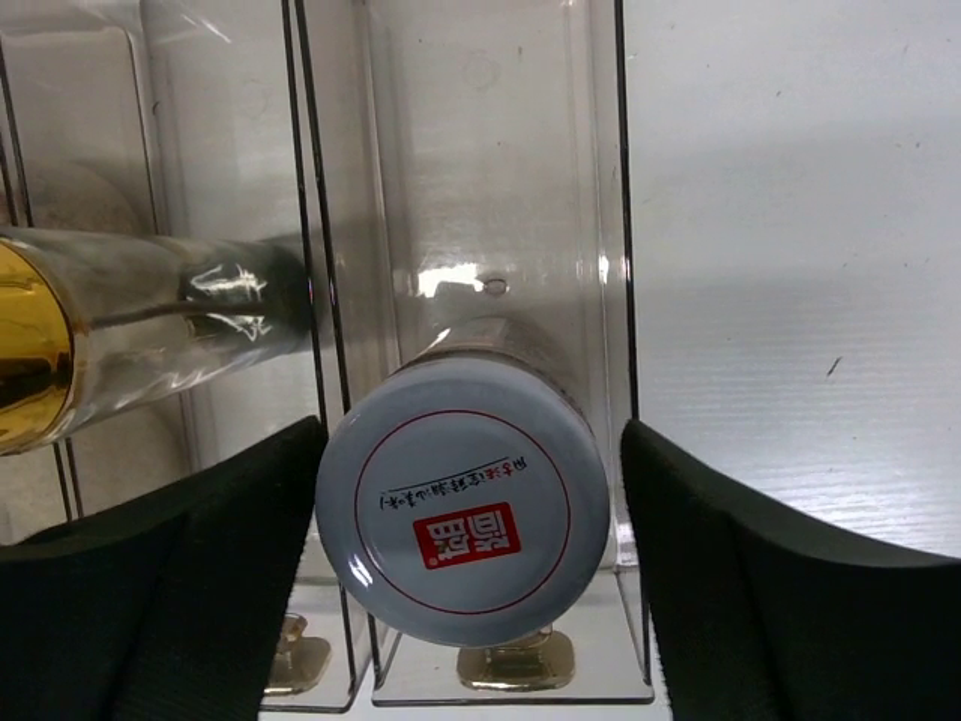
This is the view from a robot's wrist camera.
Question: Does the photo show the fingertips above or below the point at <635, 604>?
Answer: Above.

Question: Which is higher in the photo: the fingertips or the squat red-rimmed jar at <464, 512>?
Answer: The fingertips.

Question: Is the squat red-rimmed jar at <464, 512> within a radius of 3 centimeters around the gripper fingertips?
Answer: No.

